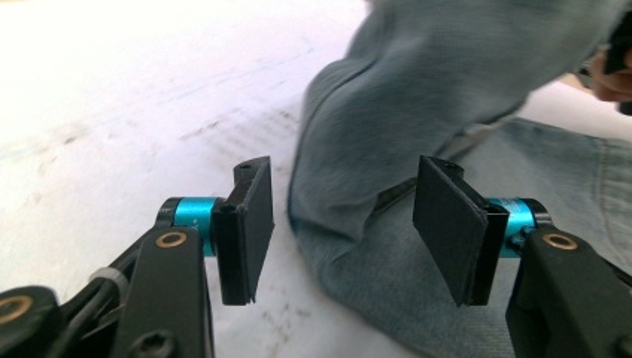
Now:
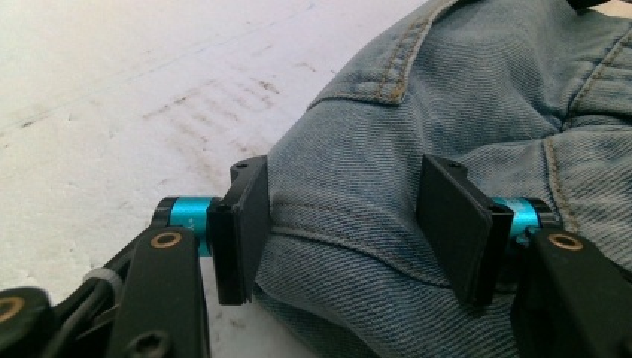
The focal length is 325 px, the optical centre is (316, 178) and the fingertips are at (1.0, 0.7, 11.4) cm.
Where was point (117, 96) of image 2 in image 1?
[151, 118]
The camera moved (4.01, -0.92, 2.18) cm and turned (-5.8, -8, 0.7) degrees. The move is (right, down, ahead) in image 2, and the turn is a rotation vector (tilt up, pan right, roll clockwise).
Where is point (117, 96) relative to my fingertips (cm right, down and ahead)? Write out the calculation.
In image 1: (151, 118)
Lens distortion: small
With the camera's turn undone = (151, 118) rotated by (5.8, 8, -0.7) degrees = (201, 89)
Parallax in x = 201 - 117 = 84 px
Pixels from centre = 201 - 316 = -115 px
Depth = (focal length * move right - pixels from centre * move ahead) / parallax = (325 * 4.01 - (-115) * 2.18) / 84 = (1303.25 - (-250.7)) / 84 = 1553.95 / 84 = 18.5 cm
Right of the camera ≈ -11.5 cm
Down from the camera ≈ -4.8 cm
Offset = (right, down, depth) - fingertips = (-11.5, -4.8, 18.5) - (1.0, 0.7, 11.4) = (-12.5, -5.5, 7.1) cm
Between the fingers? no
